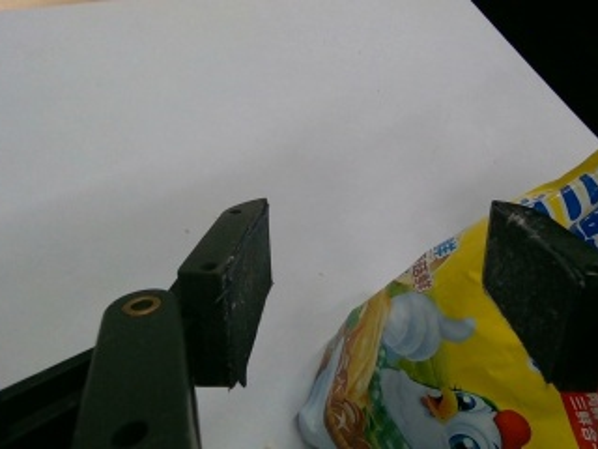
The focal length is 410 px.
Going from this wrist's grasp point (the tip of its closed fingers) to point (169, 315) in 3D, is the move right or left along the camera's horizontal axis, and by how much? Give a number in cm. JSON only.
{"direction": "left", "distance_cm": 4.2}

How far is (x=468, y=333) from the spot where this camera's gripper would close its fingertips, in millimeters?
54

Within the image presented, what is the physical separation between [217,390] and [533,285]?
152 mm

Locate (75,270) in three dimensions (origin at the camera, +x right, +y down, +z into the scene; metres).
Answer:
(-0.098, 0.020, 0.189)

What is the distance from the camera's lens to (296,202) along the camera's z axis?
25.6 cm

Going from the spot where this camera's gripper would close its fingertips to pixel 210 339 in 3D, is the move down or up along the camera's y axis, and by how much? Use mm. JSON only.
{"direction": "down", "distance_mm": 19}

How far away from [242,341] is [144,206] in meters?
0.152

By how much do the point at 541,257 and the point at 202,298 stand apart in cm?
6.5

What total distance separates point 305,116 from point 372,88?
0.286 ft

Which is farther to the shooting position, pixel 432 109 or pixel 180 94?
pixel 432 109

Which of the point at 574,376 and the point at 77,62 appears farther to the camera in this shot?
the point at 77,62

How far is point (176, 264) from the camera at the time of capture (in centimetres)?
20.8

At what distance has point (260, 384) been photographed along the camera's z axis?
0.644 feet

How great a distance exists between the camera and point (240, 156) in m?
0.256

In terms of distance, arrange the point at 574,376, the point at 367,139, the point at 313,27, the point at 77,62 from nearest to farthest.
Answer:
the point at 574,376
the point at 77,62
the point at 367,139
the point at 313,27

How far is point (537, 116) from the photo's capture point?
0.454 m

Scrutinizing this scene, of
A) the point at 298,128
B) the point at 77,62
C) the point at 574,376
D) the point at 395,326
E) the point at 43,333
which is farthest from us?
the point at 298,128

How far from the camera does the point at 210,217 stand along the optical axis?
0.227 metres

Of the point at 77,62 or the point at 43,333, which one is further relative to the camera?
the point at 77,62

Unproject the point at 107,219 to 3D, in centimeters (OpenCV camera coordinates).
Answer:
(-9.2, -0.2, 20.5)

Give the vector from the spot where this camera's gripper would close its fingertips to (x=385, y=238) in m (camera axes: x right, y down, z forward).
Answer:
(0.039, 0.008, 0.162)

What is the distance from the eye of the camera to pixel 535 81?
19.58 inches

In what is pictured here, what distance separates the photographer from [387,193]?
0.293 metres

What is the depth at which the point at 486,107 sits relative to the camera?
1.359 feet

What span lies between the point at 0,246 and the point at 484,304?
0.641 ft

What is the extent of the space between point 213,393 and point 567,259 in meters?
0.162

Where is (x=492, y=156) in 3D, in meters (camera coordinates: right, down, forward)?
(0.188, -0.066, 0.376)
